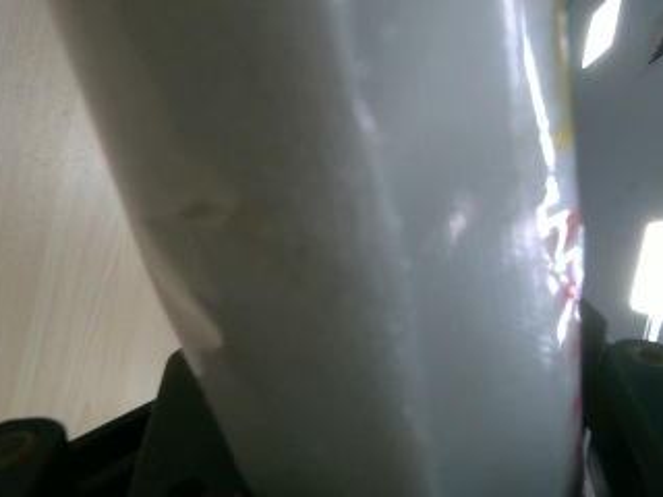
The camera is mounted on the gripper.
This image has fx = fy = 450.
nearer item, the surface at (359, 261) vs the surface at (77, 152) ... The surface at (359, 261)
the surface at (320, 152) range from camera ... 49 mm
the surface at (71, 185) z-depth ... 232 mm
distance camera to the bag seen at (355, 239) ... 51 mm
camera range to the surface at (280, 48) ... 46 mm
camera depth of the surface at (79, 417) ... 293 mm
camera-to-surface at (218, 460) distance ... 61 mm
